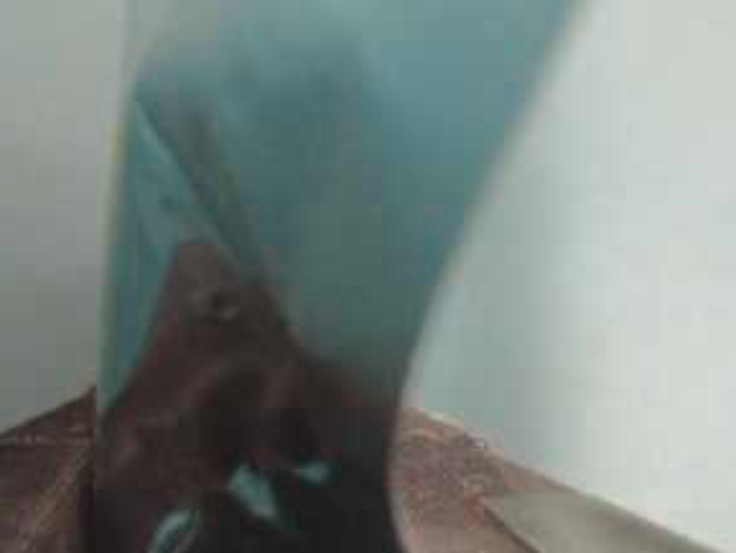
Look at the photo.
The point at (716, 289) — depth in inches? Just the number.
7.4
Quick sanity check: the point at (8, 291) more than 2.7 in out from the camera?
Yes
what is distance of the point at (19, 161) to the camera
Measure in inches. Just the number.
7.0
